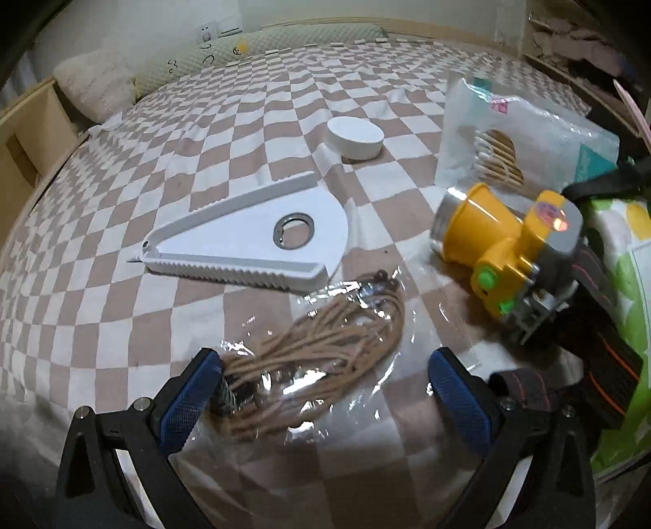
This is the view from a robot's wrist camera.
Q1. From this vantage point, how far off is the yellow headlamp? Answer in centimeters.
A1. 8.8

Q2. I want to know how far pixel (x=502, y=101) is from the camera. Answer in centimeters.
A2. 10.9

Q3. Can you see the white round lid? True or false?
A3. true

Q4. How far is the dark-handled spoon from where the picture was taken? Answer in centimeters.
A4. no dark-handled spoon in this image

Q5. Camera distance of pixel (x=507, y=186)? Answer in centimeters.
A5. 13.4

